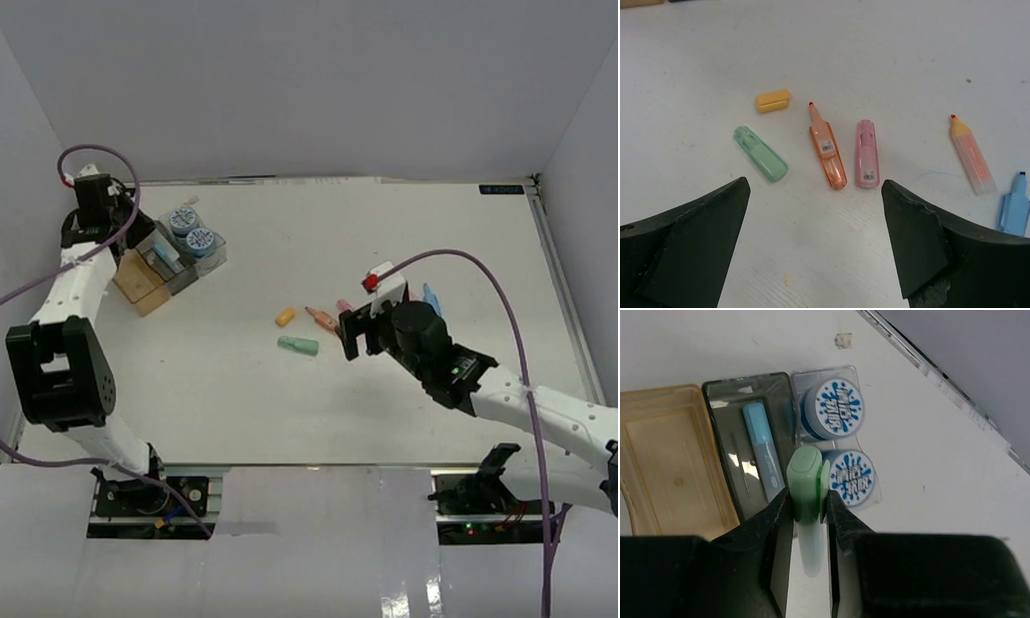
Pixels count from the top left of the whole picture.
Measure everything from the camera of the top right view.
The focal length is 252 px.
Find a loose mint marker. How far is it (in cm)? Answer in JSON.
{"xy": [761, 162], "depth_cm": 29.6}
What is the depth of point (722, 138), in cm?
31.8
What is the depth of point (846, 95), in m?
0.335
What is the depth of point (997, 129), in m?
0.316
